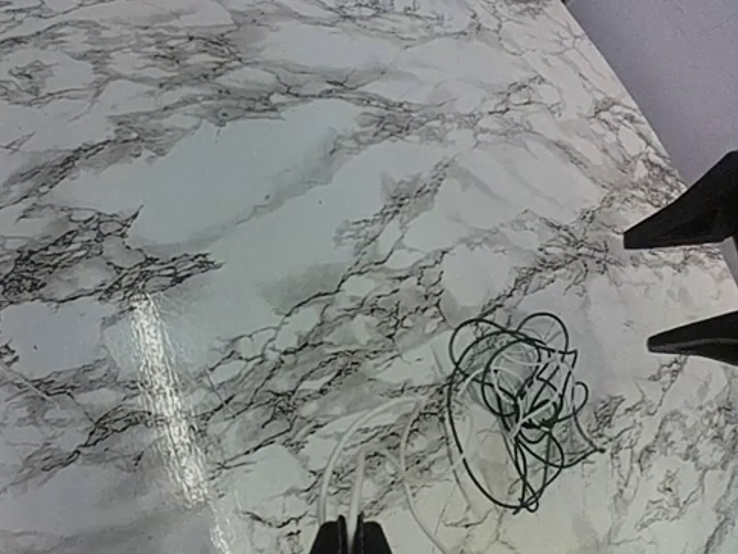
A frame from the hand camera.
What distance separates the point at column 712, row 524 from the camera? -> 0.346 metres.
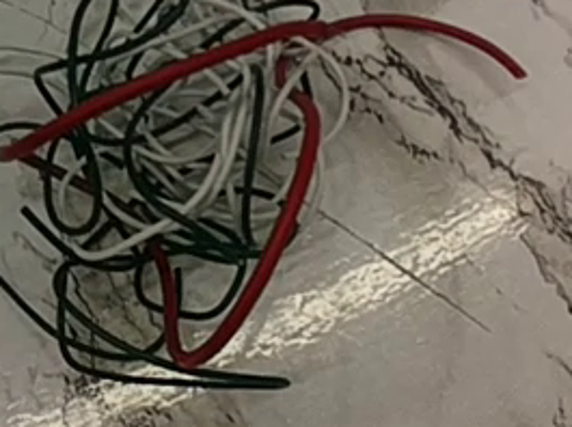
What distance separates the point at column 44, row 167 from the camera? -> 0.190 metres.
